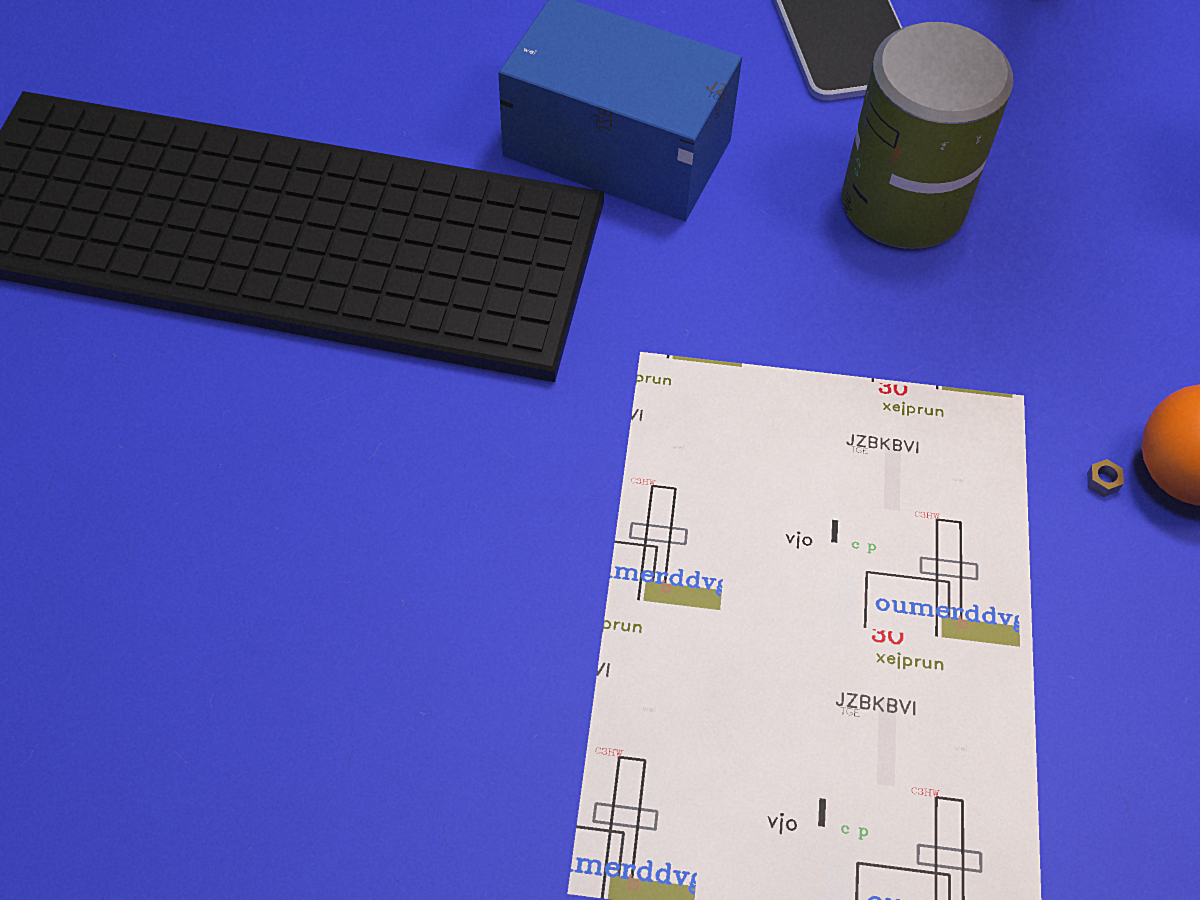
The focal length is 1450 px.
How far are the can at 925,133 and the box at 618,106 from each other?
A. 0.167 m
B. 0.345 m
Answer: A.
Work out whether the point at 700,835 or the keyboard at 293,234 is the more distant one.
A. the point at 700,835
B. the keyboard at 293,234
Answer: B.
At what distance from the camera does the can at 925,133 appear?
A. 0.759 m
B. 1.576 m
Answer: A.
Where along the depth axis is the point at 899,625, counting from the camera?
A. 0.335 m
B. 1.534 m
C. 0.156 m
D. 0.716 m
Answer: D.
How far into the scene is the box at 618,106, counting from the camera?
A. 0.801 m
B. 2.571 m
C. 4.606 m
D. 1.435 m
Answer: A.
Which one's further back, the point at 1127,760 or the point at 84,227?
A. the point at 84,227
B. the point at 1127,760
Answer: A.
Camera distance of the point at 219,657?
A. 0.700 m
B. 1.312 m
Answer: A.
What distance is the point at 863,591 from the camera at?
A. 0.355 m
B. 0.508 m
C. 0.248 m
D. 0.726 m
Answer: D.
